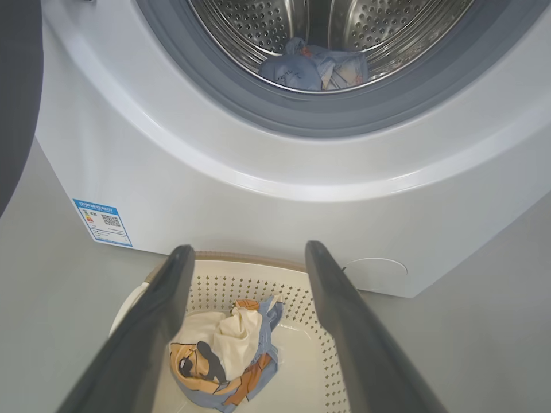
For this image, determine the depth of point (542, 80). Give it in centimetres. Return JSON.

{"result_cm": 23.8}

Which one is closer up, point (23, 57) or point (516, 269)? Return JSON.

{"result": "point (23, 57)"}

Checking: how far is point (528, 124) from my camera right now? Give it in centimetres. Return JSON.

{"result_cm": 25.8}

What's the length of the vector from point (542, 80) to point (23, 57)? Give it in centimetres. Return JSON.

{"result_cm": 40.2}

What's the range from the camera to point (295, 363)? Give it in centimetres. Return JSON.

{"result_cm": 42.6}

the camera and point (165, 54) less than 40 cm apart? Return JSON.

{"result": true}

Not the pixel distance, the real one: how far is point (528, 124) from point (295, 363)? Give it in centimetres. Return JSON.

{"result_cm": 40.3}

